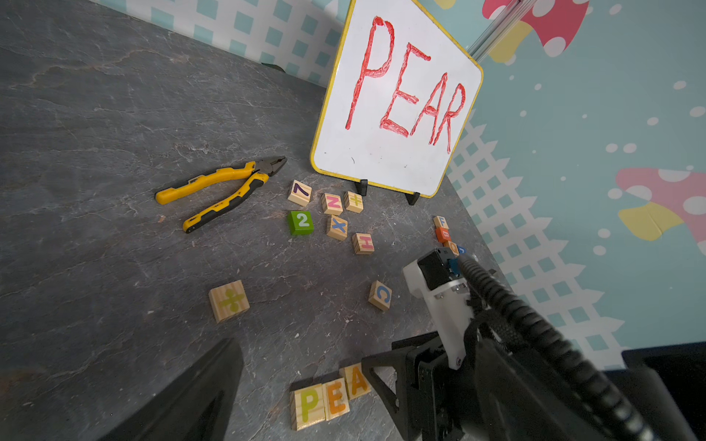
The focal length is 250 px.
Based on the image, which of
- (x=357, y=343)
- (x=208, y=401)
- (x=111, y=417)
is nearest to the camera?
(x=208, y=401)

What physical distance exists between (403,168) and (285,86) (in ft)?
0.96

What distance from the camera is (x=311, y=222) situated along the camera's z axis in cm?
35.3

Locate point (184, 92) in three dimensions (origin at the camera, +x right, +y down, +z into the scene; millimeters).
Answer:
(-250, -166, 358)

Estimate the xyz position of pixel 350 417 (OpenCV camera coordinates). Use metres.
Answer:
(-0.006, 0.209, 0.269)

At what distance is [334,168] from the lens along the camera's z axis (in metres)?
0.41

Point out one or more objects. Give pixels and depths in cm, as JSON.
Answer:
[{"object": "whiteboard", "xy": [397, 96], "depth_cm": 43.0}]

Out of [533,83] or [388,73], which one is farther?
[533,83]

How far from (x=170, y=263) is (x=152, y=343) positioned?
0.224ft

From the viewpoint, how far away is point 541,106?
0.63 meters

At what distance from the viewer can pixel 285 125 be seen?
0.45 metres

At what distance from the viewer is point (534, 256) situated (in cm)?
64.6

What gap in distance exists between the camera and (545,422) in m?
0.06

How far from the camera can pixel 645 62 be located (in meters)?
0.50

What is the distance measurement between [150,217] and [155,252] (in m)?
0.04

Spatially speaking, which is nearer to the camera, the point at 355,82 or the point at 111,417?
the point at 111,417

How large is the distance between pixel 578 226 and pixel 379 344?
0.57 m

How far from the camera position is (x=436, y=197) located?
0.66 metres
